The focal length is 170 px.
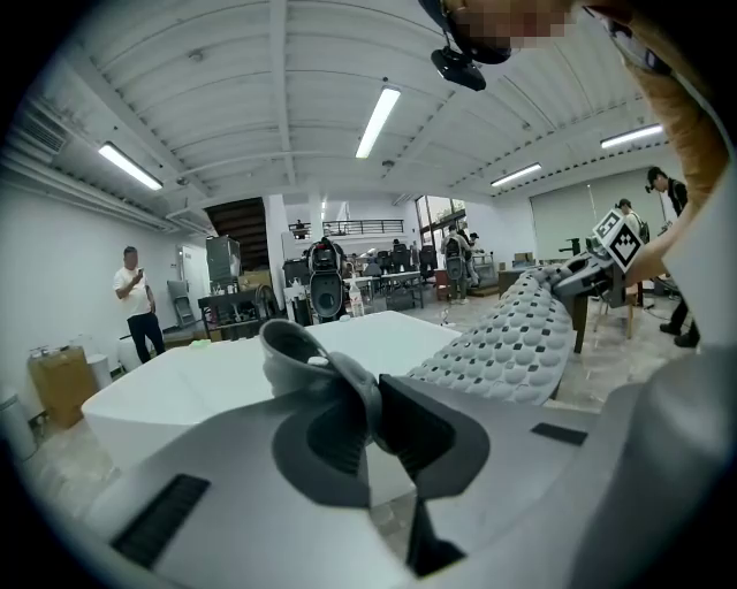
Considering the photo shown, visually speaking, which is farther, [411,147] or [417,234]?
[417,234]

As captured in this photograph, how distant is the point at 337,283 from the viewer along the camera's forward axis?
1.759 meters

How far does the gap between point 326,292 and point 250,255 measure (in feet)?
9.133

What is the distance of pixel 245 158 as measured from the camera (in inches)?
72.09

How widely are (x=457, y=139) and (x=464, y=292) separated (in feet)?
9.709

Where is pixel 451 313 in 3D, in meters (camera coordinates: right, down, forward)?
(1.342, 0.366, 2.761)

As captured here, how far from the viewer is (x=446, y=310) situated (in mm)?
3064

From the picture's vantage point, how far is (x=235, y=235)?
3.087m

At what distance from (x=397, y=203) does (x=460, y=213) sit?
6.370 ft

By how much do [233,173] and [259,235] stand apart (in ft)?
4.485

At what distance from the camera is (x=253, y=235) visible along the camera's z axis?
3219 mm

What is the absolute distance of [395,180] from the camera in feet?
11.105

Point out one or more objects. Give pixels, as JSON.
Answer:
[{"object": "person", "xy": [141, 305]}]

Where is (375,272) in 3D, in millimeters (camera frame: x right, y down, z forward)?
(87, -462, 4008)

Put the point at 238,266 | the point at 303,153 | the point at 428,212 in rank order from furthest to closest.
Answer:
the point at 428,212
the point at 238,266
the point at 303,153

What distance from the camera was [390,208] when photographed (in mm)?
4949

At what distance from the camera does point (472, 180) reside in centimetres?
330.7

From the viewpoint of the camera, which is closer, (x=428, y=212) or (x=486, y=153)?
(x=486, y=153)
